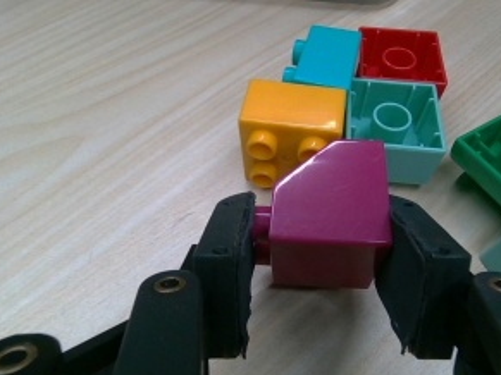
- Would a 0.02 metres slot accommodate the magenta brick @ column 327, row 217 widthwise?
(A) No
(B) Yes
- A
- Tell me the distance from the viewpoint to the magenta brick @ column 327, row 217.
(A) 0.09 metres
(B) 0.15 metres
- A
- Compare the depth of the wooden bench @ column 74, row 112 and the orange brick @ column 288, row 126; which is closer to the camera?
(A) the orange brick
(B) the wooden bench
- A
